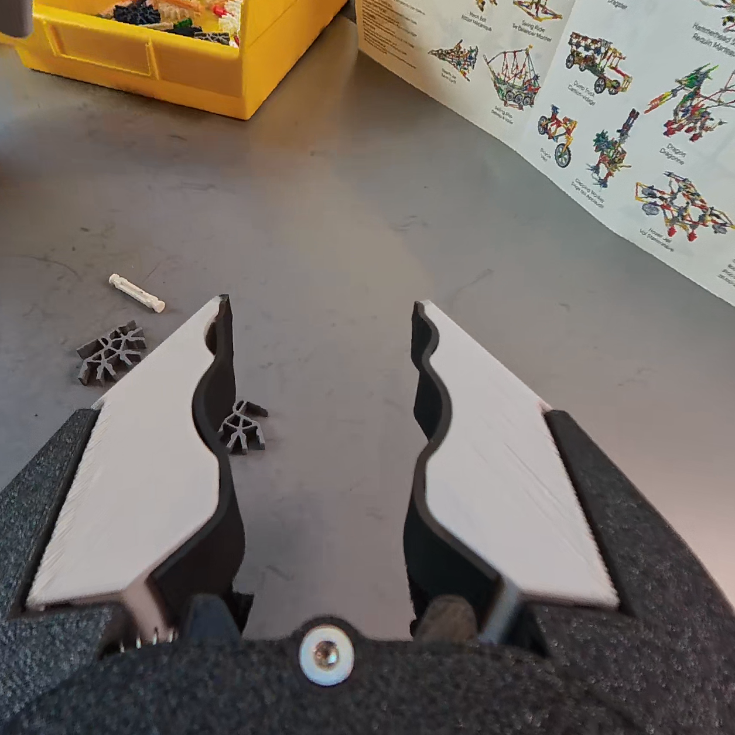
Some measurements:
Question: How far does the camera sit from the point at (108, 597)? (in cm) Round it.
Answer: about 6 cm

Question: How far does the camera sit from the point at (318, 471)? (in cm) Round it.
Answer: about 19 cm

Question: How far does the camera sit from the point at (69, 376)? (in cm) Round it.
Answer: about 20 cm

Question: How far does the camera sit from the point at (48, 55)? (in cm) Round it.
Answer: about 31 cm

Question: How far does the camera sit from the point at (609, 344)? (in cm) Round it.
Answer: about 25 cm

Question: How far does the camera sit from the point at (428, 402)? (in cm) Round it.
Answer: about 11 cm

